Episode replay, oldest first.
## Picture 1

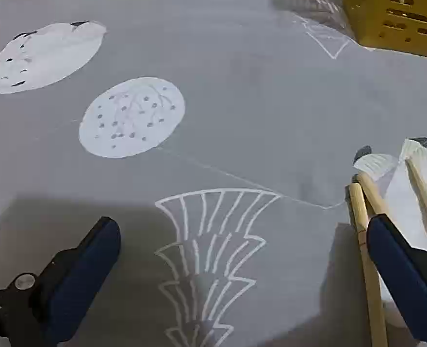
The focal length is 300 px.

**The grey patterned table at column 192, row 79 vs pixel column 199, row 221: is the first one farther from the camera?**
Yes

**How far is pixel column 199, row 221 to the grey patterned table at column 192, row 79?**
About 9.0 centimetres apart.

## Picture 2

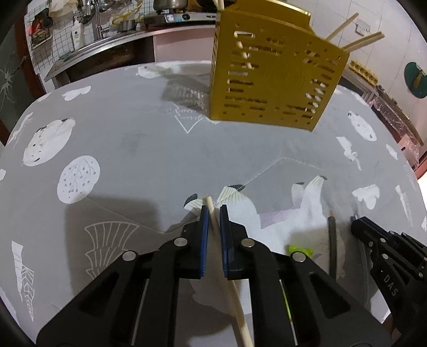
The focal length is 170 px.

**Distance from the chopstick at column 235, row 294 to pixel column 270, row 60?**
roughly 20.5 centimetres

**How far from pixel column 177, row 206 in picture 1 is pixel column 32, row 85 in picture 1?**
Best guess: 14.9 centimetres.

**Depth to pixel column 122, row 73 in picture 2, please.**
Maybe 24.7 centimetres.

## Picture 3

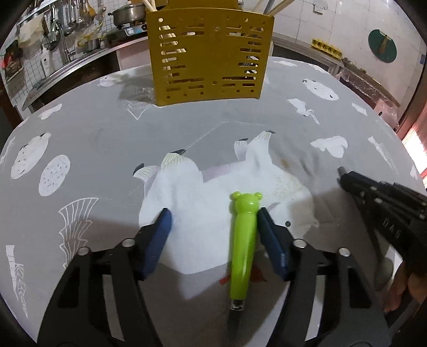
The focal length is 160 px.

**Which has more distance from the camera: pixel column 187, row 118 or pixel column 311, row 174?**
Pixel column 187, row 118.

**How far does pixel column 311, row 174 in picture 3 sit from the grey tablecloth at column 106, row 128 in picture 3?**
The distance is about 24.4 centimetres.

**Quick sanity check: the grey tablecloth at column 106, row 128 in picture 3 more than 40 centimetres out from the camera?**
No

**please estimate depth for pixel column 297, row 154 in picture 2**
That's 17.5 centimetres.

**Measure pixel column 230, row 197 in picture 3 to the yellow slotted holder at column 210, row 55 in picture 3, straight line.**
Looks like 16.3 centimetres.

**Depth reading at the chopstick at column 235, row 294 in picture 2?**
Around 9.7 centimetres.

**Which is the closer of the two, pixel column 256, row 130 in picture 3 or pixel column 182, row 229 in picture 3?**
Going with pixel column 182, row 229 in picture 3.

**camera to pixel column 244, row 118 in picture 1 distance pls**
About 15.4 centimetres from the camera.

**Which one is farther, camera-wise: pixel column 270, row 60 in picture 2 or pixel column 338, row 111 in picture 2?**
Pixel column 338, row 111 in picture 2 is the more distant one.

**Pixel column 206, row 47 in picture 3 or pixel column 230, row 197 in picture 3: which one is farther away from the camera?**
Pixel column 206, row 47 in picture 3 is farther.

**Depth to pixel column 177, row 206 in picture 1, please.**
That's 13.0 centimetres.

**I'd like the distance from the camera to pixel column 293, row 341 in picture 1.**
I'd estimate 9.6 centimetres.

